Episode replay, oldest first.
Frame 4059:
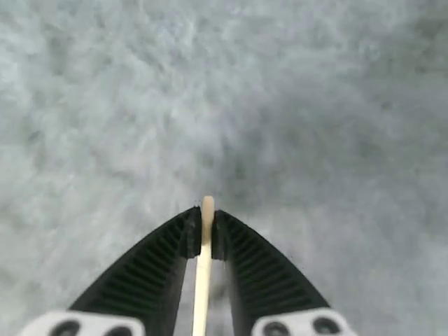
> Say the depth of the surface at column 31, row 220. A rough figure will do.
Approx. 14cm
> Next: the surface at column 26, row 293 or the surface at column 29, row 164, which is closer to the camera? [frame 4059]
The surface at column 29, row 164
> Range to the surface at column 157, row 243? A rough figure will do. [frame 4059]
Approx. 10cm
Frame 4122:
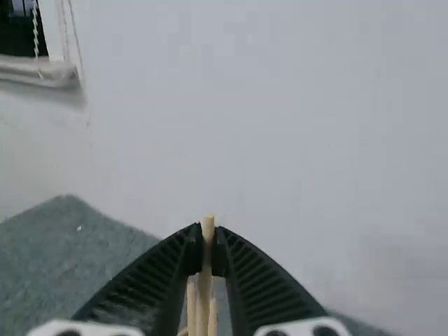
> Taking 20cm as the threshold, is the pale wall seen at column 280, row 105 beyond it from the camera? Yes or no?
Yes
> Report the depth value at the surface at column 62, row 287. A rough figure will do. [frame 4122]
Approx. 44cm
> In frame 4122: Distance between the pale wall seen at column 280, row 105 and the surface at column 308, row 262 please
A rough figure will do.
Approx. 22cm
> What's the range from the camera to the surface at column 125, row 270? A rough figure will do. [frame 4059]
Approx. 9cm
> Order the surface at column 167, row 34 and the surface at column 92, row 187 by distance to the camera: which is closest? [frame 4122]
The surface at column 167, row 34
